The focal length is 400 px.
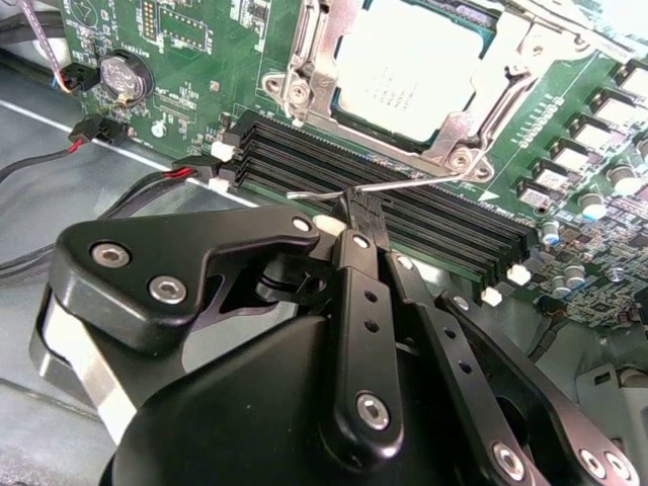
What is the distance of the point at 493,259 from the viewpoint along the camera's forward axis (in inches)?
7.56

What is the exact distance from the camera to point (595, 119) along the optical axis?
13.8 cm

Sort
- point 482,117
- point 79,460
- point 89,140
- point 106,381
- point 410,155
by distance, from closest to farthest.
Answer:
point 106,381 < point 79,460 < point 482,117 < point 410,155 < point 89,140

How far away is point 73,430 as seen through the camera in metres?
0.129

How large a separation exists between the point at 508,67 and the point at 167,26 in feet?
0.426

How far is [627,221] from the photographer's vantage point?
0.164m

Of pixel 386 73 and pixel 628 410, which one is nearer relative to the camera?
pixel 386 73

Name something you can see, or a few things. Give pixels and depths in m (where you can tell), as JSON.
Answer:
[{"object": "thin wire locking lever", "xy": [409, 184]}, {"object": "coin battery", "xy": [126, 73], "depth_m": 0.173}, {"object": "silvery cpu cover", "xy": [309, 77], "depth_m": 0.152}]

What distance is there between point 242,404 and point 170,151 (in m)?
0.175

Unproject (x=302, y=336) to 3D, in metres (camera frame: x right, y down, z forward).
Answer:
(-0.004, 0.020, 0.083)

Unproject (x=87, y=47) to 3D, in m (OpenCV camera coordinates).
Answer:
(-0.105, -0.086, 0.176)

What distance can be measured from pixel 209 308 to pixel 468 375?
6.2 centimetres

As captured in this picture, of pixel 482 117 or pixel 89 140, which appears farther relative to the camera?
pixel 89 140

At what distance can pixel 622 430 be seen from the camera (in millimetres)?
160

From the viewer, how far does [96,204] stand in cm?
18.9

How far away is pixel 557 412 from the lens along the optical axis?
0.088m

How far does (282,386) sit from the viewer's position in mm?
70
